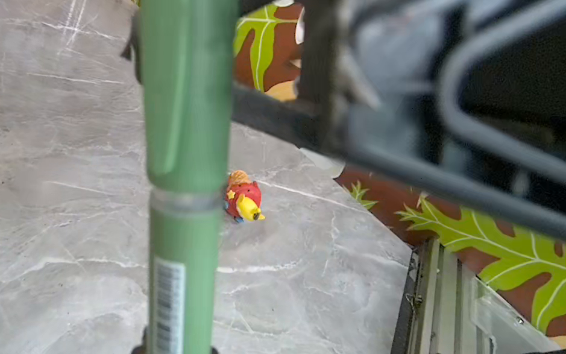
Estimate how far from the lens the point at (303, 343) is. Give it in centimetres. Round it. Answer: 42 cm
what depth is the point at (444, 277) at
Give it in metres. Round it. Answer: 0.65 m
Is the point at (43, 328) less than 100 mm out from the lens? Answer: No
